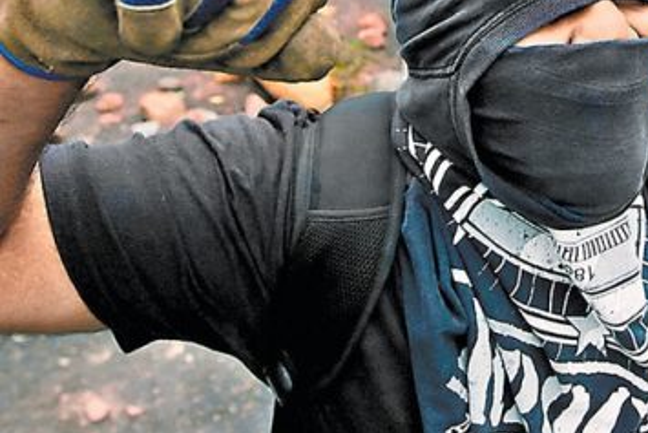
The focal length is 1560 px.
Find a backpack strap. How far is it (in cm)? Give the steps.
Pixel: (336, 240)
Endpoints: (303, 397), (369, 94)
Size in pixels = sqrt((369 - 303)^2 + (397 - 94)^2) = 310 px
Physical size: about 22.4 cm
Depth = focal length * physical size / size in pixels = 1560 * 22.4 / 310 = 112.7 cm
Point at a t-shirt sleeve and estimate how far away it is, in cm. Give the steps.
Pixel: (179, 229)
Endpoints: (62, 256), (289, 203)
Size in pixels = sqrt((289 - 62)^2 + (256 - 203)^2) = 233 px
Physical size: about 16.6 cm
Depth = focal length * physical size / size in pixels = 1560 * 16.6 / 233 = 111.1 cm
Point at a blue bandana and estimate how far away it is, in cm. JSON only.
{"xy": [563, 344], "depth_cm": 114.8}
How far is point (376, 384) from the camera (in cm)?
114.9
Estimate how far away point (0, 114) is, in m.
1.010
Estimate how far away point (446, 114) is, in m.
1.111
